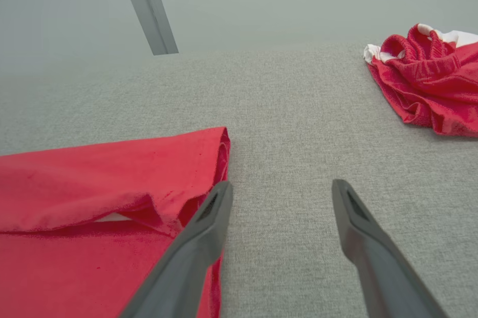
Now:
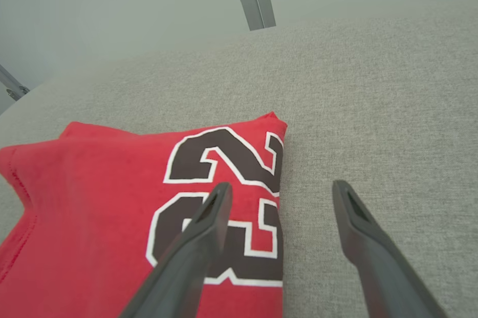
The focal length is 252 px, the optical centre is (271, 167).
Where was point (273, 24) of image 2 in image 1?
[175, 51]
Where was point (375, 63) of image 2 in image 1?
[204, 91]
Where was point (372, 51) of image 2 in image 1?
[207, 82]
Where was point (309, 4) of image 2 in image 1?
[208, 40]
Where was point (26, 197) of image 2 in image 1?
out of view
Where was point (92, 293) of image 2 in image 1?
out of view
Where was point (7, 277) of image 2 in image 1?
out of view
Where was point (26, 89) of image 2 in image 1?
out of view
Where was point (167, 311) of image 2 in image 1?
on the gripper
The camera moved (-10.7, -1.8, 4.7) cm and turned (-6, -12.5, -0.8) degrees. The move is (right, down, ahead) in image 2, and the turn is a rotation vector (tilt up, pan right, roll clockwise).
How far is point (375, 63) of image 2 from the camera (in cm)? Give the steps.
In image 1: (204, 91)
Lens distortion: small
With the camera's turn undone = (204, 91) rotated by (6, 12.5, 0.8) degrees = (260, 64)
Disparity in x = 260 - 375 = -115 px
Pixels from centre = 260 - 271 = -11 px
Depth = (focal length * move right - pixels from centre * move ahead) / disparity = (252 * (-10.7) - (-11) * 4.7) / (-115) = (-2696.4 - (-51.7)) / (-115) = -2644.7 / (-115) = 23.0 cm
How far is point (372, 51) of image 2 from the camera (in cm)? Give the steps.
In image 1: (207, 82)
Lens distortion: small
With the camera's turn undone = (207, 82) rotated by (6, 12.5, 0.8) degrees = (263, 54)
Disparity in x = 263 - 372 = -109 px
Pixels from centre = 263 - 271 = -8 px
Depth = (focal length * move right - pixels from centre * move ahead) / disparity = (252 * (-10.7) - (-8) * 4.7) / (-109) = (-2696.4 - (-37.6)) / (-109) = -2658.8 / (-109) = 24.4 cm
